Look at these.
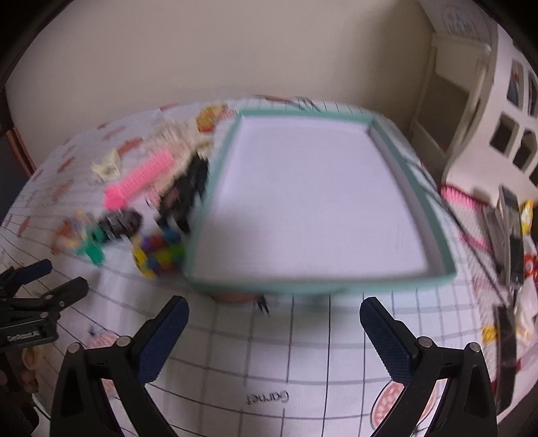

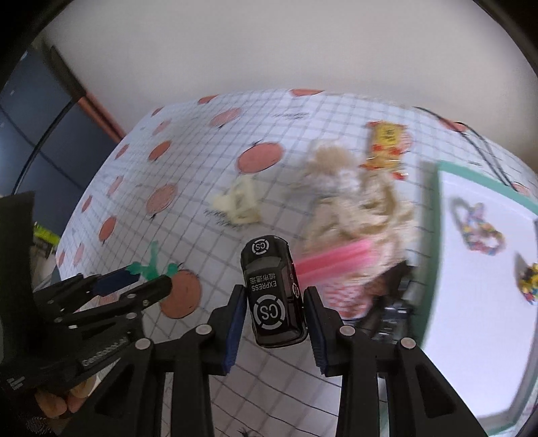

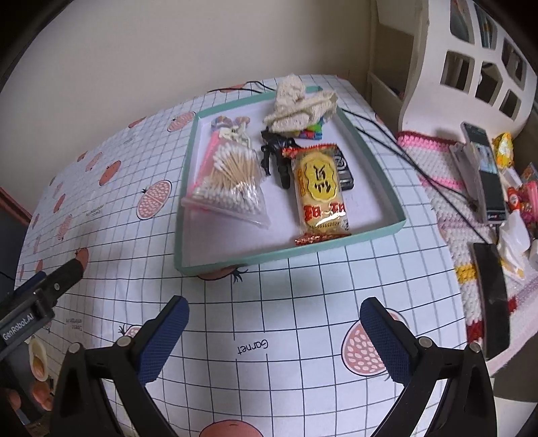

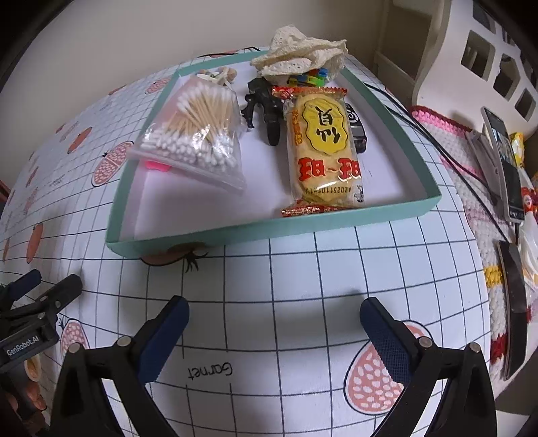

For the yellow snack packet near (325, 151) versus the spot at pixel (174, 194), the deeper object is the spot at pixel (174, 194).
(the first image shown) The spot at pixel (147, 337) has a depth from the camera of 6.4 cm.
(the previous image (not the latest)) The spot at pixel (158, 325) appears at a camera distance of 7.4 cm.
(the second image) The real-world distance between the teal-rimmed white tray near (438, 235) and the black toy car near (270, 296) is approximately 16.8 cm.
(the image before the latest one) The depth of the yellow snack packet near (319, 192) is 19.0 cm.
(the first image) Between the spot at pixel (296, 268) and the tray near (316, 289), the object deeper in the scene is the spot at pixel (296, 268).
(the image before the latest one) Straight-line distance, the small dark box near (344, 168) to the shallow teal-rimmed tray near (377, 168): 4.2 cm.
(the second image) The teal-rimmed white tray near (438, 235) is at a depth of 15.0 cm.
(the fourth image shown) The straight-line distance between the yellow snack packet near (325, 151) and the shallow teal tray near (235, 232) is 7.2 cm.
